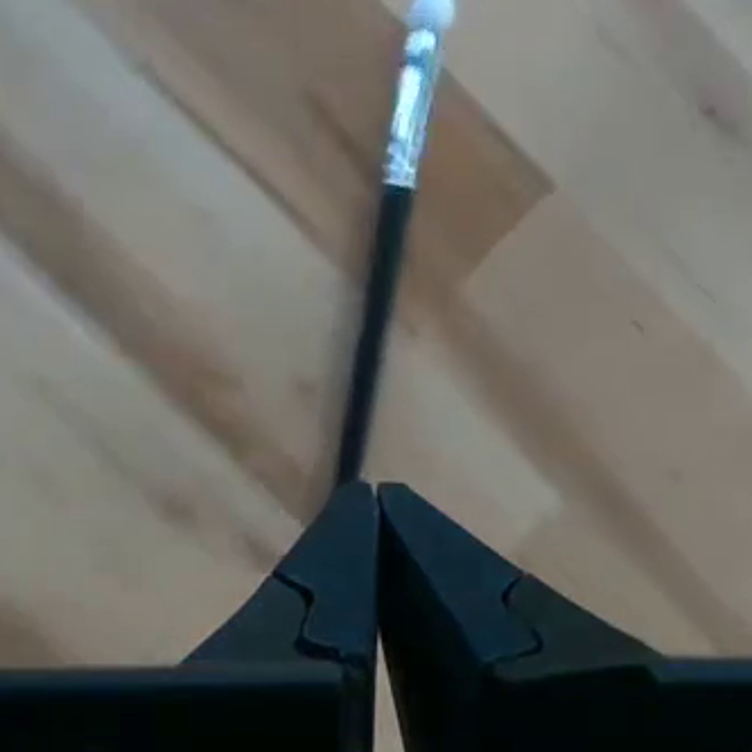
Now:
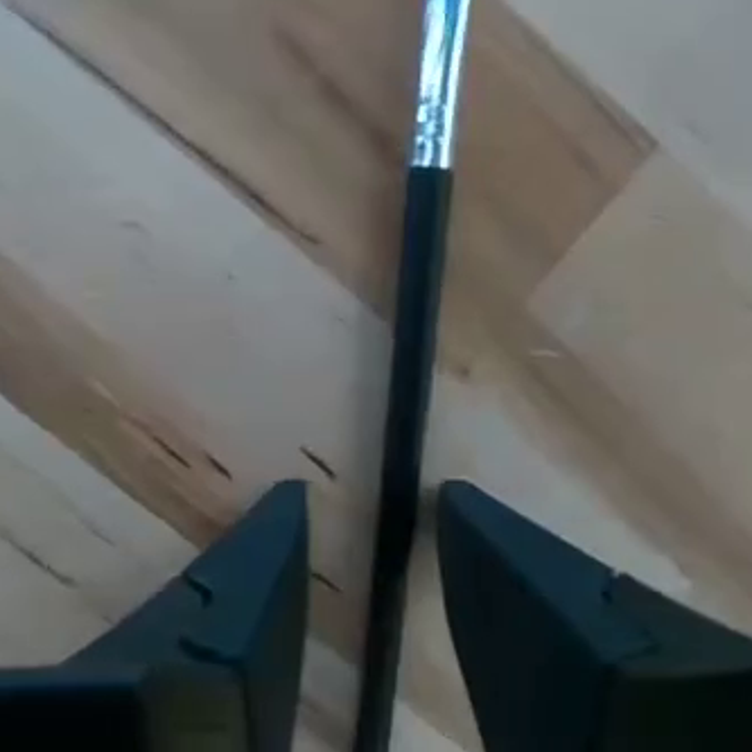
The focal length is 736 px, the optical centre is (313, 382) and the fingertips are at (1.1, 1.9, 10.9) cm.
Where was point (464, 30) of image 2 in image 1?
[427, 100]
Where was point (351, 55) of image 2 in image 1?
[352, 110]
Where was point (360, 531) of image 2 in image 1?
[330, 432]
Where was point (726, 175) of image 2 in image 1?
[600, 211]
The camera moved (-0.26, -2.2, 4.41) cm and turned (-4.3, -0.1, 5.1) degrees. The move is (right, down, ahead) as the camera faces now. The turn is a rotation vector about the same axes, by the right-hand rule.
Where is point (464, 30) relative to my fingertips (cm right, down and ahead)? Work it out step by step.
In image 1: (427, 100)
Lens distortion: small
Without the rotation = (427, 100) rotated by (4.3, 0.1, -5.1) degrees = (403, 25)
Parallax in x = 403 - 464 = -61 px
Pixels from centre = 403 - 313 = 90 px
Depth = (focal length * move right - pixels from centre * move ahead) / parallax = (736 * (-0.26) - 90 * 4.41) / (-61) = (-191.36 - 396.9) / (-61) = -588.26 / (-61) = 9.6 cm
Right of the camera = (x - centre x) * depth / focal length = (464 - 313) * 9.6 / 736 = 2.0 cm
Down from the camera = (y - centre y) * depth / focal length = (30 - 382) * 9.6 / 736 = -4.6 cm
From the fingertips = (right, down, depth) - fingertips = (2.0, -4.6, 9.6) - (1.1, 1.9, 10.9) = (0.9, -6.5, -1.3) cm
Between the fingers? no
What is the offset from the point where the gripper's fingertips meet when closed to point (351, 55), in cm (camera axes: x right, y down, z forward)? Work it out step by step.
In image 1: (352, 110)
Lens distortion: small
Without the rotation = (352, 110) rotated by (4.3, 0.1, -5.1) degrees = (327, 43)
Parallax in x = 327 - 351 = -24 px
Pixels from centre = 327 - 313 = 14 px
Depth = (focal length * move right - pixels from centre * move ahead) / parallax = (736 * (-0.26) - 14 * 4.41) / (-24) = (-191.36 - 61.74) / (-24) = -253.1 / (-24) = 10.5 cm
Right of the camera = (x - centre x) * depth / focal length = (351 - 313) * 10.5 / 736 = 0.5 cm
Down from the camera = (y - centre y) * depth / focal length = (55 - 382) * 10.5 / 736 = -4.7 cm
From the fingertips = (right, down, depth) - fingertips = (0.5, -4.7, 10.5) - (1.1, 1.9, 10.9) = (-0.6, -6.6, -0.4) cm
Between the fingers? no
